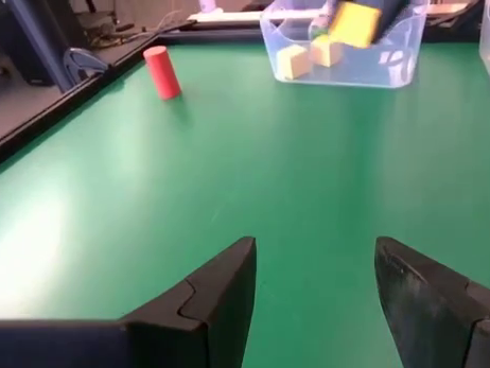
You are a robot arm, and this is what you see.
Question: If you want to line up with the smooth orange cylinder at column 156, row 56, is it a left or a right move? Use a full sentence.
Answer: The smooth orange cylinder at column 156, row 56 is positioned to the gripper's left.

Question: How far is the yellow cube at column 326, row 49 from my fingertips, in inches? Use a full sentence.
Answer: Right now, the yellow cube at column 326, row 49 is 13.7 inches from the gripper tips.

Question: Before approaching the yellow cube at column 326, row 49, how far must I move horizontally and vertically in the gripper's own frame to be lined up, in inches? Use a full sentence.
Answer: The alignment correction needed for the yellow cube at column 326, row 49 in the gripper's frame is 1.3 inches to the right and 3.0 inches up.

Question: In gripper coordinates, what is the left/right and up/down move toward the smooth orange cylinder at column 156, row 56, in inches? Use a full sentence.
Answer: The in-plane displacement from the gripper axis to the smooth orange cylinder at column 156, row 56 amounts to 7.0 inches to the left and 2.8 inches up.

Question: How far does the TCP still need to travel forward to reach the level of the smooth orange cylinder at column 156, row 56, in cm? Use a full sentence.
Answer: For the fingertips to be even with the smooth orange cylinder at column 156, row 56, the arm must advance 36.7 centimeters.

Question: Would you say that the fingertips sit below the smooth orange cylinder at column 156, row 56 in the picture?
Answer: Yes.

